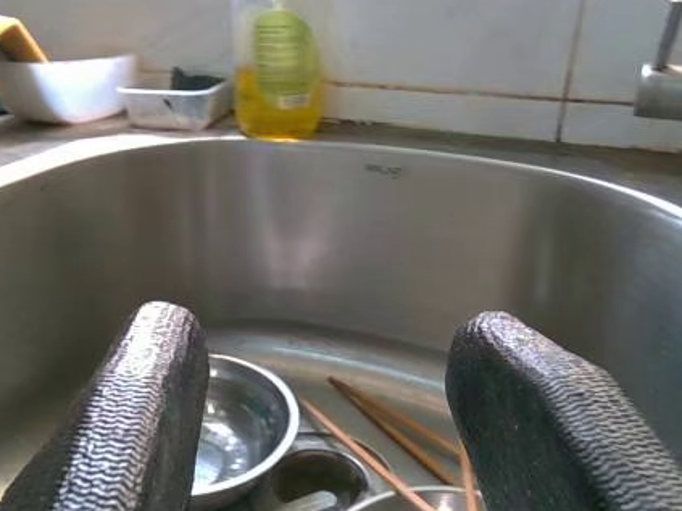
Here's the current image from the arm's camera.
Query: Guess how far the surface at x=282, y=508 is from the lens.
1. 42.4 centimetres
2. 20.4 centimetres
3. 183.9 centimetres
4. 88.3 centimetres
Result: 1
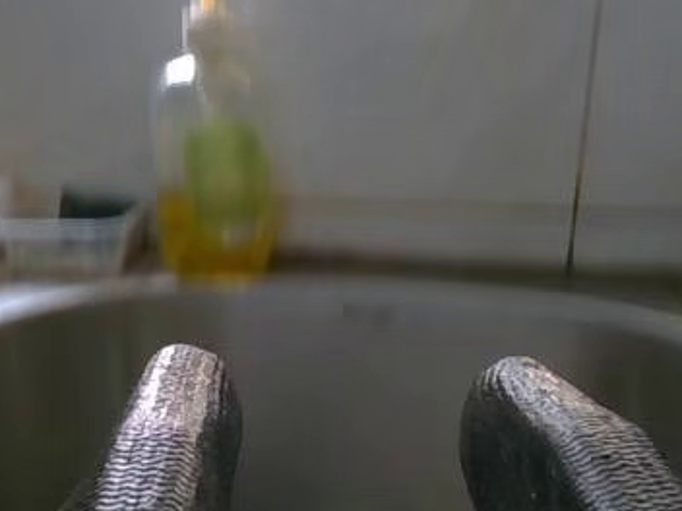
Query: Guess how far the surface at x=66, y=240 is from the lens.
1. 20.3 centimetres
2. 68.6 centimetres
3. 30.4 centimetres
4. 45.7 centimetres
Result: 4
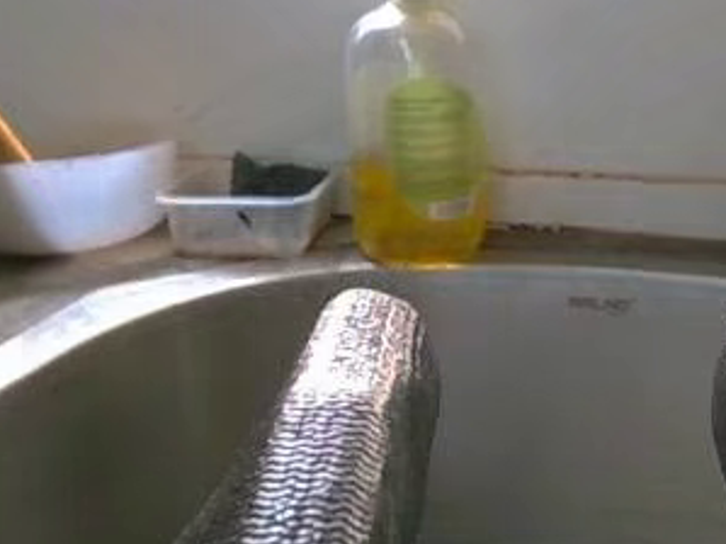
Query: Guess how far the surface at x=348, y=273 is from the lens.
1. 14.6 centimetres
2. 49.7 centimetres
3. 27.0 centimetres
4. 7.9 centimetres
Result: 2
